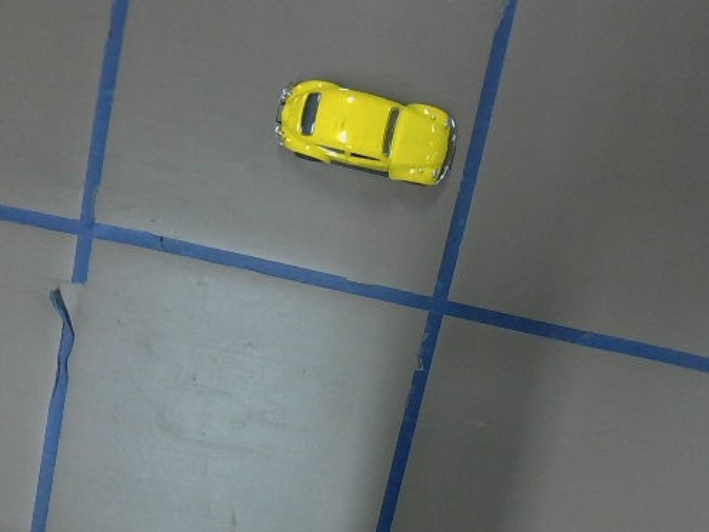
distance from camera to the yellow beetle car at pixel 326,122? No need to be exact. Its depth is about 0.40 m.
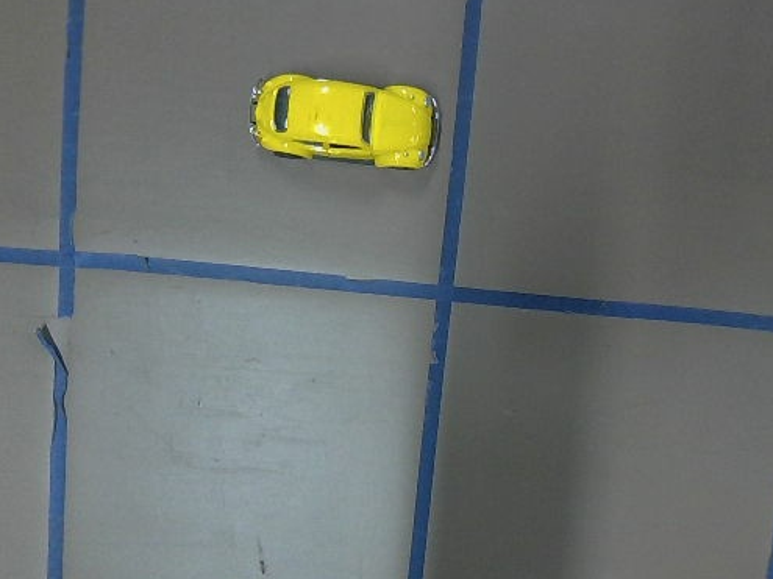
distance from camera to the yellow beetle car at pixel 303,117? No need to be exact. Its depth is about 0.42 m.
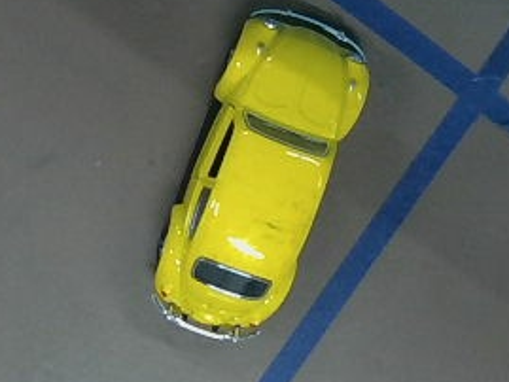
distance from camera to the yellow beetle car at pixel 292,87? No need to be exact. Its depth is about 0.28 m.
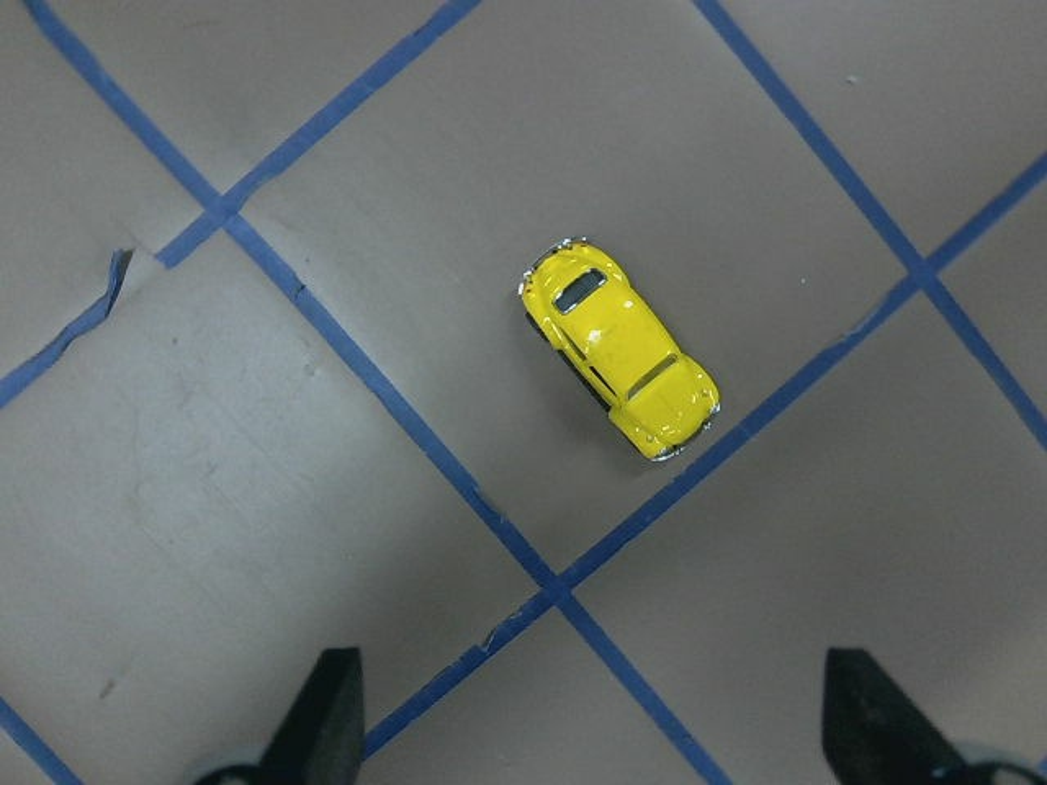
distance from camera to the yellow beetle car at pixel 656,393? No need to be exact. Its depth is about 0.35 m.
